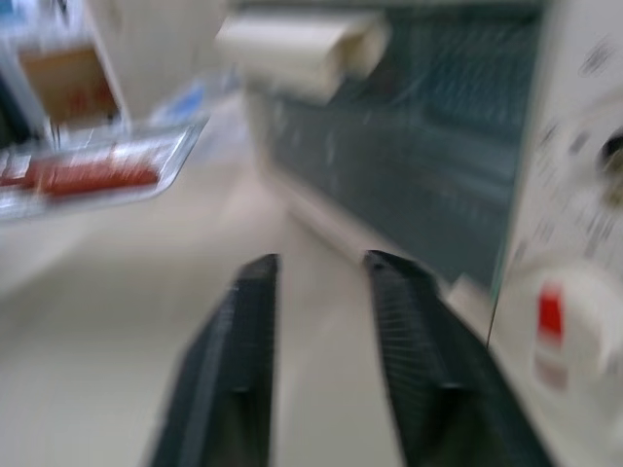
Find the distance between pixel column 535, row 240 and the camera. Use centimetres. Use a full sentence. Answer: The camera is separated from pixel column 535, row 240 by 14.2 cm.
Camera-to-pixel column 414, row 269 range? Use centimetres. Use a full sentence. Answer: The range from the camera to pixel column 414, row 269 is 8.2 cm.
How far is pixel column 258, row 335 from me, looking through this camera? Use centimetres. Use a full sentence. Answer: Looking through the camera, pixel column 258, row 335 is about 6.7 cm away.
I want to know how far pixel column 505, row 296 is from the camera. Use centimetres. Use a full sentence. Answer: By my estimate, pixel column 505, row 296 is 16.1 cm from the camera.
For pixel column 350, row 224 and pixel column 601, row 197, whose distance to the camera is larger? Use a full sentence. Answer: Of pixel column 350, row 224 and pixel column 601, row 197, the more remote from the camera is pixel column 350, row 224.
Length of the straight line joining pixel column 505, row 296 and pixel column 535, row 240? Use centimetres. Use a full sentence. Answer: A string stretched from pixel column 505, row 296 to pixel column 535, row 240 would measure 3.0 cm.
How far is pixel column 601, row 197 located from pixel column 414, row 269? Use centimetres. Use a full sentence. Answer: distance from pixel column 601, row 197 to pixel column 414, row 269 is roughly 8.1 cm
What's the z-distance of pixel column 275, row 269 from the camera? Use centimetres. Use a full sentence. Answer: Along the camera's viewing axis, pixel column 275, row 269 is 9.2 cm out.
